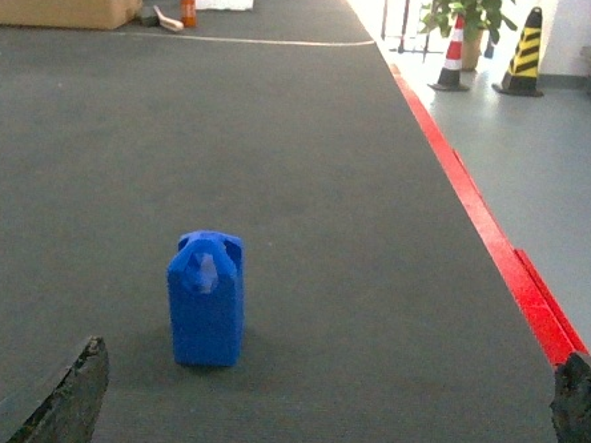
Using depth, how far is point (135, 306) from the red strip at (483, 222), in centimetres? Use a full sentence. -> The red strip at (483, 222) lies at a distance from point (135, 306) of about 38.4 centimetres.
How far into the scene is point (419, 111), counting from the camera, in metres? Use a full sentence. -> The distance from the camera to point (419, 111) is 0.937 metres.
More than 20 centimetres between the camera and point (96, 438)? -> Yep.
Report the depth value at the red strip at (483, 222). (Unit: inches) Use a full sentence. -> The camera sees the red strip at (483, 222) at a depth of 23.4 inches.
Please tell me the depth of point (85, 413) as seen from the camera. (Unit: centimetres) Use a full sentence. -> The camera sees point (85, 413) at a depth of 9.1 centimetres.
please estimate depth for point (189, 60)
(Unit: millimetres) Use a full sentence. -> Relative to the camera, point (189, 60) sits at a depth of 1174 millimetres.
